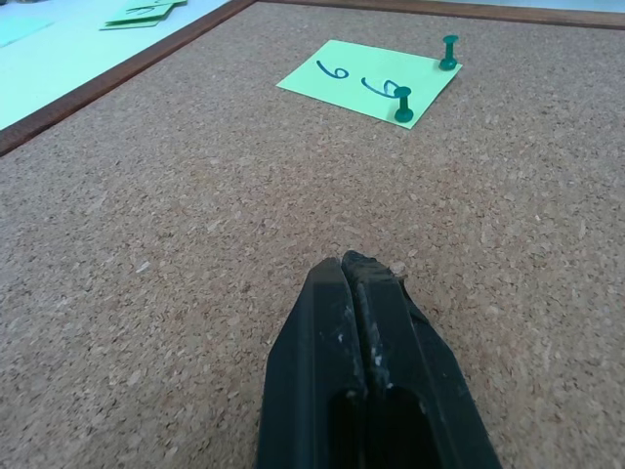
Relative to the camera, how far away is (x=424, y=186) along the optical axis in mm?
133

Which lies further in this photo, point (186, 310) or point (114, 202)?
point (114, 202)

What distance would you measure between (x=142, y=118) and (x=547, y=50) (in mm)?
202

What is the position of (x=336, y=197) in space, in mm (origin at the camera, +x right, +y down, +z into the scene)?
(8, -14, 133)

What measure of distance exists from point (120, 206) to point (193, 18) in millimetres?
241

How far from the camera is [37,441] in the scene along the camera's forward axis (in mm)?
89

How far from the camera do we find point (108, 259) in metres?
0.12

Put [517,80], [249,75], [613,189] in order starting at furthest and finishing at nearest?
[249,75] > [517,80] > [613,189]

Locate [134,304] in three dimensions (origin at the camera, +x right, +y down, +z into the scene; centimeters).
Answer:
(-5.2, 1.9, 11.2)

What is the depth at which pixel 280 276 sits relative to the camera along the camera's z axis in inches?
4.45

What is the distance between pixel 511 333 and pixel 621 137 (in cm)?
10.0

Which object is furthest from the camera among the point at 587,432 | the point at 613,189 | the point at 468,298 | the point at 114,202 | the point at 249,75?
the point at 249,75

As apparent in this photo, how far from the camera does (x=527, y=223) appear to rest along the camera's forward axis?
0.383 feet

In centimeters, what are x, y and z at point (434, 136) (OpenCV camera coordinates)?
(4.8, -4.1, 15.1)

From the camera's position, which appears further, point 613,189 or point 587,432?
point 613,189

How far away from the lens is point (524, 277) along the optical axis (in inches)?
4.11

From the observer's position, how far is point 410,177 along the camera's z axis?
0.14 meters

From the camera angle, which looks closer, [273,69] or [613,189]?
[613,189]

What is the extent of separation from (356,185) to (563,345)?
0.08 m

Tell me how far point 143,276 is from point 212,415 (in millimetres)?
51

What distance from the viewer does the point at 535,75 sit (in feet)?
0.57

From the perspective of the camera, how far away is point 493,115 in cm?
15.6

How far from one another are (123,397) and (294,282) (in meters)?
0.05
